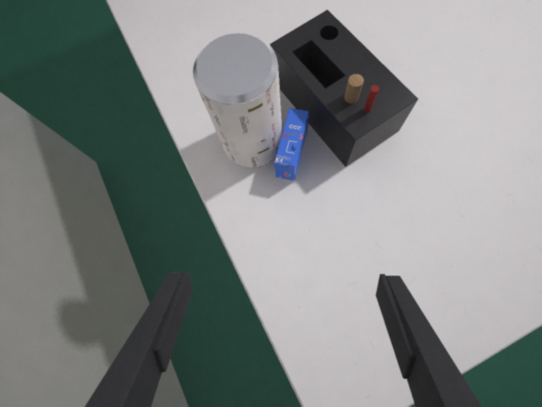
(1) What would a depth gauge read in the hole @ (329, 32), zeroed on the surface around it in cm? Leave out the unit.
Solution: 1.4
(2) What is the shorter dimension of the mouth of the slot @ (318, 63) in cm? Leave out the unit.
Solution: 2.4
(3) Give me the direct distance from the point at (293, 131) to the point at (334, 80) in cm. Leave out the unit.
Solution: 7.2
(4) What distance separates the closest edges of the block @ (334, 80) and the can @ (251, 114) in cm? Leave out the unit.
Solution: 3.0
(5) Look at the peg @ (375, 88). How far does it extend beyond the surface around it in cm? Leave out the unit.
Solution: 3.0
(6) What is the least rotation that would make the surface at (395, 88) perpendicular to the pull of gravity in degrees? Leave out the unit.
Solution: 0
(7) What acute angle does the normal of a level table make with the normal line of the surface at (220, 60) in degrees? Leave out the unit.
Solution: 0
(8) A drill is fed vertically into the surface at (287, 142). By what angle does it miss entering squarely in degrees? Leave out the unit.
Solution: 0
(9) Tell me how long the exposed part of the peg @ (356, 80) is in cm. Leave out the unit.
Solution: 2.4
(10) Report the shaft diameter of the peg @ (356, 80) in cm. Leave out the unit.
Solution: 1.3
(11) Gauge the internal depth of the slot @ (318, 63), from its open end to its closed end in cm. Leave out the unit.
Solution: 3.9
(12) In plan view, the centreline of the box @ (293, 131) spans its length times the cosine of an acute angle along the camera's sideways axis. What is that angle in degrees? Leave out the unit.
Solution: 76
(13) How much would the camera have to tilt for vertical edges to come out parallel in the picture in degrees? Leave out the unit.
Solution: 72
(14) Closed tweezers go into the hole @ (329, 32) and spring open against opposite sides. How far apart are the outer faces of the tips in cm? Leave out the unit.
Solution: 1.9
